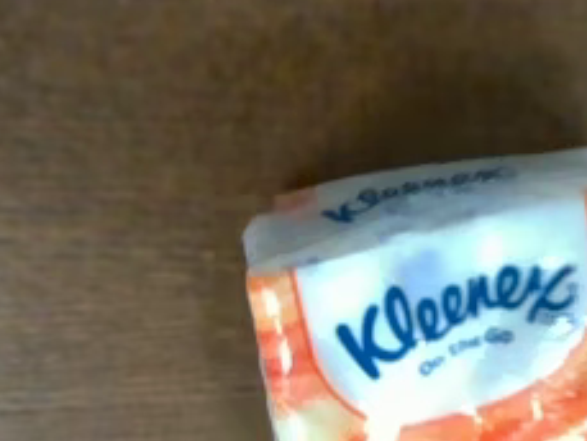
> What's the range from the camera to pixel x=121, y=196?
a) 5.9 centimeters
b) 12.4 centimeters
b) 12.4 centimeters
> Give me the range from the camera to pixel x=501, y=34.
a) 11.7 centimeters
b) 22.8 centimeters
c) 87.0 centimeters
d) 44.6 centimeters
a) 11.7 centimeters
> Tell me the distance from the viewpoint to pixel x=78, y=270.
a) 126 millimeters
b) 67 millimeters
a) 126 millimeters
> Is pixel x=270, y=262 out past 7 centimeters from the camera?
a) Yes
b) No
a) Yes
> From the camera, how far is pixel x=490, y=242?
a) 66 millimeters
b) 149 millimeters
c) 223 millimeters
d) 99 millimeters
d) 99 millimeters
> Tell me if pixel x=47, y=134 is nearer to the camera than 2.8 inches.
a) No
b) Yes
a) No
